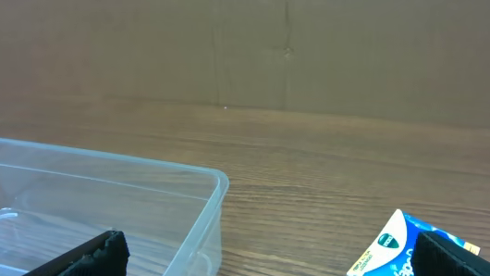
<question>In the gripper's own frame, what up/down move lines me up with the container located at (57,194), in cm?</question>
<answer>Down by 13.4 centimetres.</answer>
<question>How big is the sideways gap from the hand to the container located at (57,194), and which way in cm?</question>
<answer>Left by 24.5 centimetres.</answer>
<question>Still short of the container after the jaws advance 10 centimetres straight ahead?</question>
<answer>Yes.</answer>
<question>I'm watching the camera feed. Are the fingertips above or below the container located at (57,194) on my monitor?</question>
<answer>Below.</answer>
